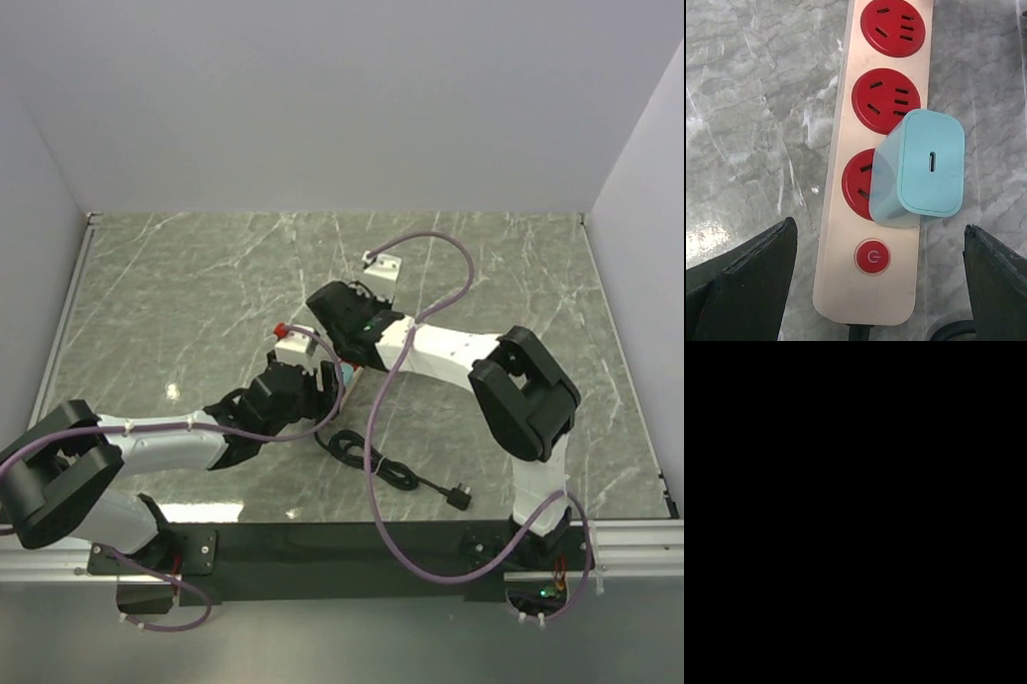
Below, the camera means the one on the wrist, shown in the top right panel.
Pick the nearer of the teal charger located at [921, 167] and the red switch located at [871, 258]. teal charger
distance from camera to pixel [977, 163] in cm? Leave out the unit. 24
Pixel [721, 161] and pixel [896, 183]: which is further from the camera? pixel [721, 161]
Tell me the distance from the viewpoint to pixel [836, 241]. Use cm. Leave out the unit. 18
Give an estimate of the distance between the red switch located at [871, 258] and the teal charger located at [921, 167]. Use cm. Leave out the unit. 6
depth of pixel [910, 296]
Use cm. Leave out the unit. 18
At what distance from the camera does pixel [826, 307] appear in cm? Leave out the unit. 18
